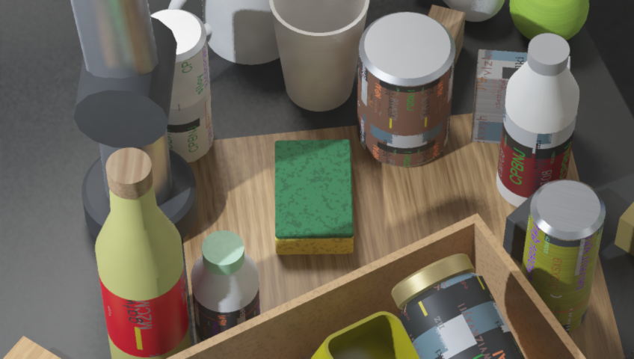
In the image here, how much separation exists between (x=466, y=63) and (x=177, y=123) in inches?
10.30

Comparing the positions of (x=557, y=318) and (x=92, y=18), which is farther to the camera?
(x=557, y=318)

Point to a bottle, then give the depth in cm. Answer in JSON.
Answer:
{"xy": [537, 120], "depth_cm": 154.2}

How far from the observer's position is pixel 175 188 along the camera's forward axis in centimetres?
160.1

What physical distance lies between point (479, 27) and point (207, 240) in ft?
1.262

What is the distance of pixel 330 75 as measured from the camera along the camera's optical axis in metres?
1.646

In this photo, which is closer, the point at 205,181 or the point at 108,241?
the point at 108,241

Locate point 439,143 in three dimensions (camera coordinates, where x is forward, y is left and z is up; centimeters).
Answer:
(164.8, -9.7, 2.8)

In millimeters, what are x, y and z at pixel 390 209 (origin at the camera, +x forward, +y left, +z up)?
(1632, -58, -24)

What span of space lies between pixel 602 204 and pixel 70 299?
411 millimetres

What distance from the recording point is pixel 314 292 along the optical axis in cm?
149.5

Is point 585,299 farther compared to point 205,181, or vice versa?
point 205,181

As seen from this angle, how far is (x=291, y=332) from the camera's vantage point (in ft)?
4.961

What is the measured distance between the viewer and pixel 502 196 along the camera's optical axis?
1.638 meters

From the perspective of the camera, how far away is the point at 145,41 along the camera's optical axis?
144.4 cm

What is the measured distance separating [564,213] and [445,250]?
0.113 meters

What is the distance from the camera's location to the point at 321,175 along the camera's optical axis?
1.617 metres

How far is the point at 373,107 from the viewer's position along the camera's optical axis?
1607 mm
